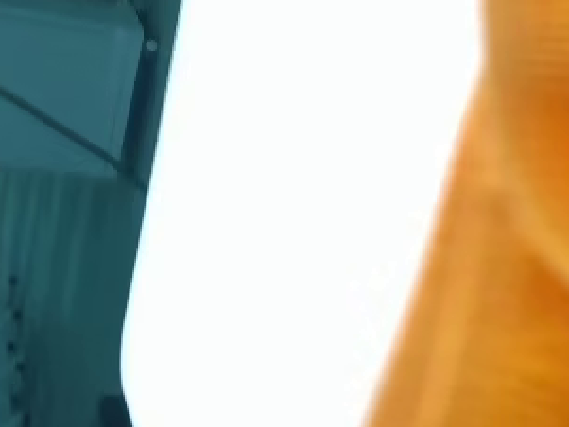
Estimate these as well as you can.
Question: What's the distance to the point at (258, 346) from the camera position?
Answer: 40.1 cm

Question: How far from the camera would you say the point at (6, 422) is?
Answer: 378.3 cm

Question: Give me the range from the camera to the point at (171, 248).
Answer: 50.9 cm

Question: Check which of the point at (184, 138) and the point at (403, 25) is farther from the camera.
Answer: the point at (184, 138)

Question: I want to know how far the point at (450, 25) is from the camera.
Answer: 27.8 cm

